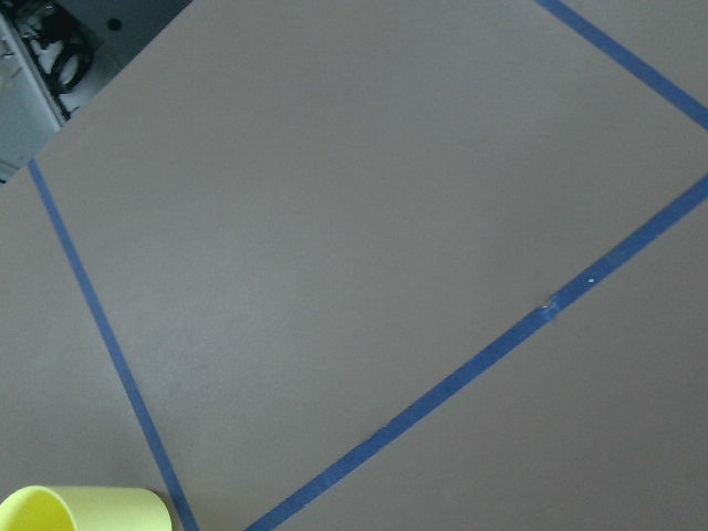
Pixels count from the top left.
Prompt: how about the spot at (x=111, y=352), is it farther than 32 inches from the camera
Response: no

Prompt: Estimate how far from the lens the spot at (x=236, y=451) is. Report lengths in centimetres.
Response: It's about 34.2 centimetres away.

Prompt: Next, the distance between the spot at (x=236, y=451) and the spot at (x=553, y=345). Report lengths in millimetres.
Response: Approximately 213 millimetres.

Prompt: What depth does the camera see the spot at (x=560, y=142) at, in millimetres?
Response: About 318 millimetres.

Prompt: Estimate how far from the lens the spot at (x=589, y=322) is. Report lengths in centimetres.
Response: 28.8 centimetres from the camera.

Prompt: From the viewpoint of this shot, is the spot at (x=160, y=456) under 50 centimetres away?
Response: yes

